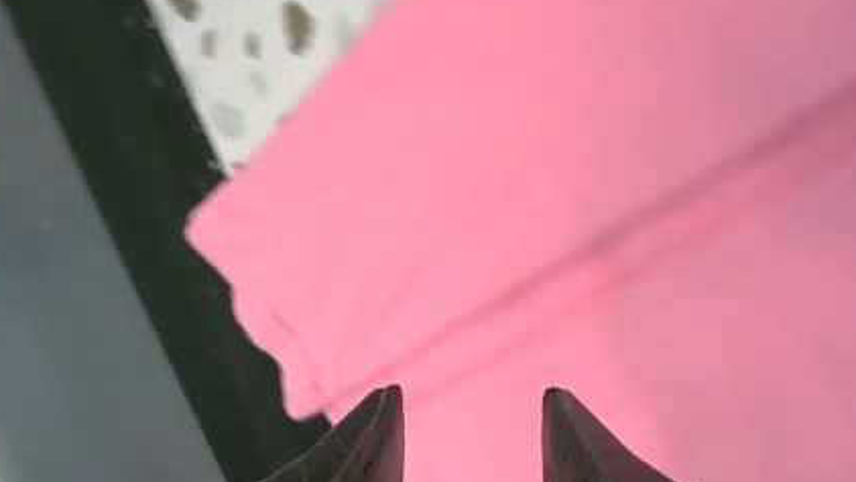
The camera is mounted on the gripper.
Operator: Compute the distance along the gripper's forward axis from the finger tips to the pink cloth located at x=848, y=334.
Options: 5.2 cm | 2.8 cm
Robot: 5.2 cm
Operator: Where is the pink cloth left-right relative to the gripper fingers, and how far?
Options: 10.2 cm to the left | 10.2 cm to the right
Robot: 10.2 cm to the right
